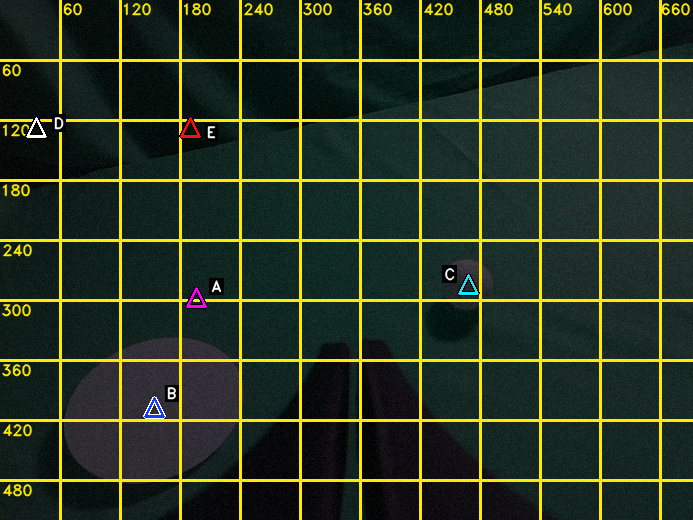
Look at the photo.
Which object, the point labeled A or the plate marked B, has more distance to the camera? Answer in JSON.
{"value": "point labeled A"}
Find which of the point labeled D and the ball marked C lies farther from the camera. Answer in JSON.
{"value": "point labeled D"}
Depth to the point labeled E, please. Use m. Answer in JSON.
{"value_m": 0.729}
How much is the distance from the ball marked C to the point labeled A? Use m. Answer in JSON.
{"value_m": 0.238}
